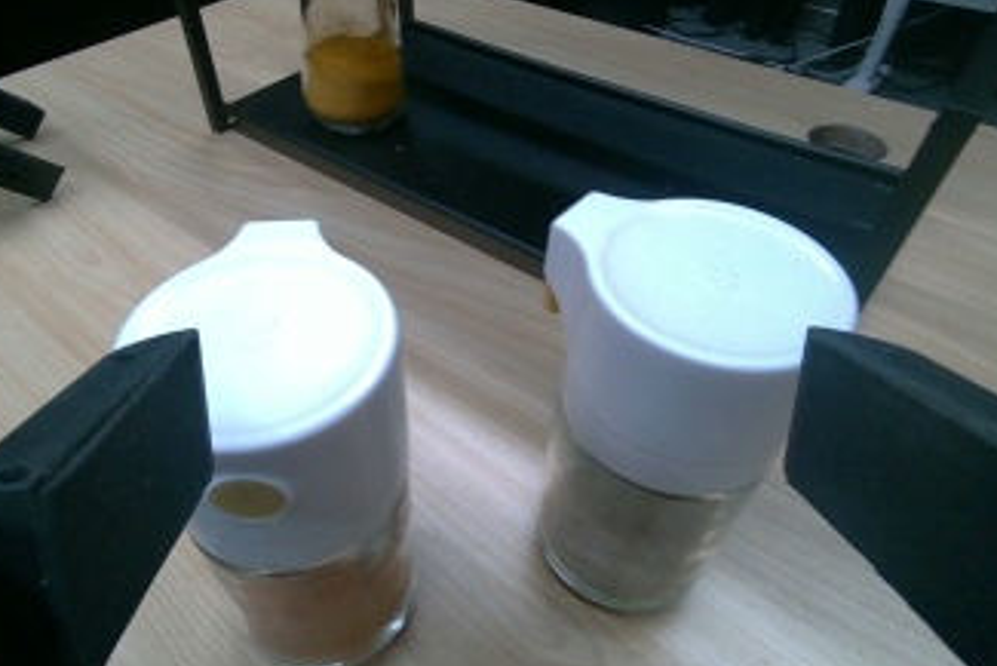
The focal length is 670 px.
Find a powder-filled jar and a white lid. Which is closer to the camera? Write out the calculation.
Powder-filled jar: pixel (354, 72), depth ≈ 39.6 cm
White lid: pixel (697, 286), depth ≈ 15.0 cm
Compare the depths: 15.0 < 39.6
Closer: white lid
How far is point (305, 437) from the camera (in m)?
0.122
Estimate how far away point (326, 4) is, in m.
0.372
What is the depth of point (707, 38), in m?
2.070
